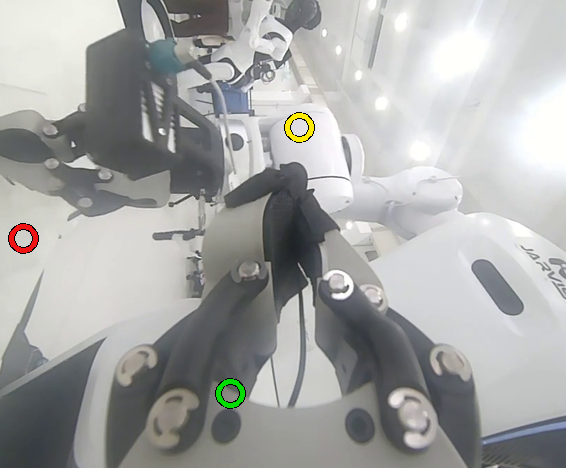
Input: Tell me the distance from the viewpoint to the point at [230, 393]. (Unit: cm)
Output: 7.1 centimetres
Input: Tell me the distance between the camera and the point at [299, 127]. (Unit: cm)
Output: 28.1 centimetres
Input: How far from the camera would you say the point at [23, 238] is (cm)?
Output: 29.6 centimetres
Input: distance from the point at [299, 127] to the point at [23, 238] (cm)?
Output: 27.0 centimetres
